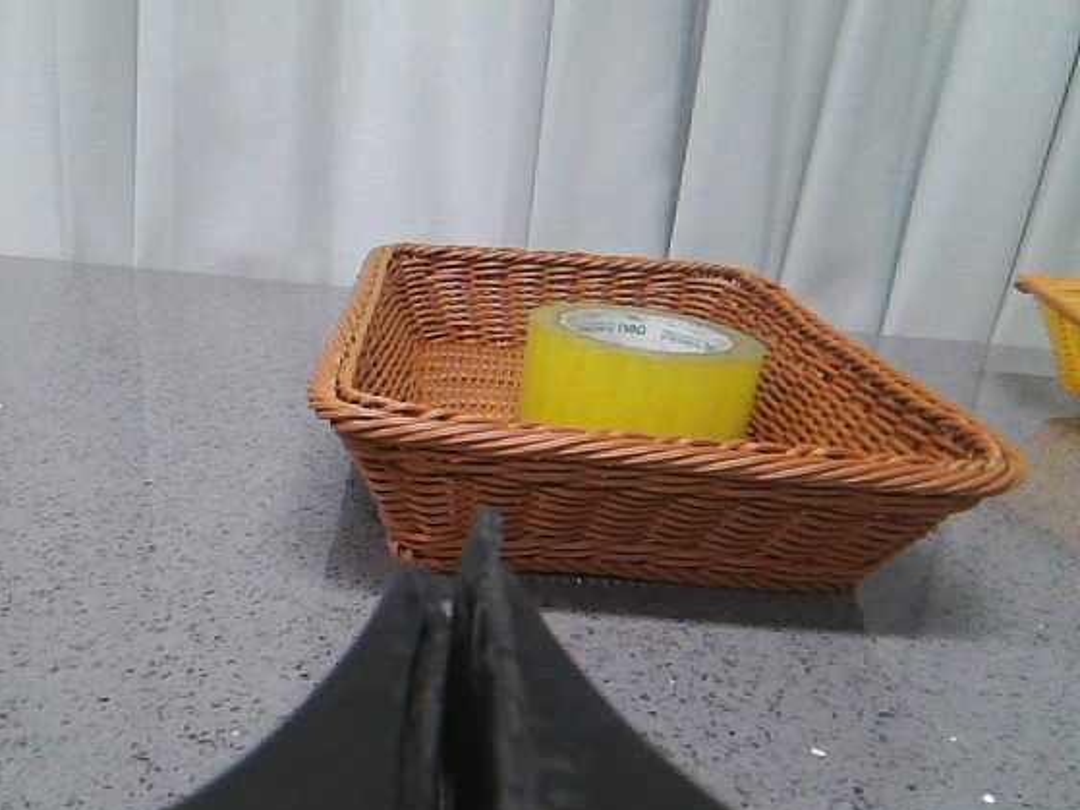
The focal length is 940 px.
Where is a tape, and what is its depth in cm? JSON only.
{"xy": [626, 368], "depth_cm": 40.0}
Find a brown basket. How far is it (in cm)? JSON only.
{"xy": [858, 459], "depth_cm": 29.7}
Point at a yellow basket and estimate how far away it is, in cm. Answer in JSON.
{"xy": [1051, 290], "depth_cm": 61.0}
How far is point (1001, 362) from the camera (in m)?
0.738
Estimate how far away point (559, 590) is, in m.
0.336
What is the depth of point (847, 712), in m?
0.284
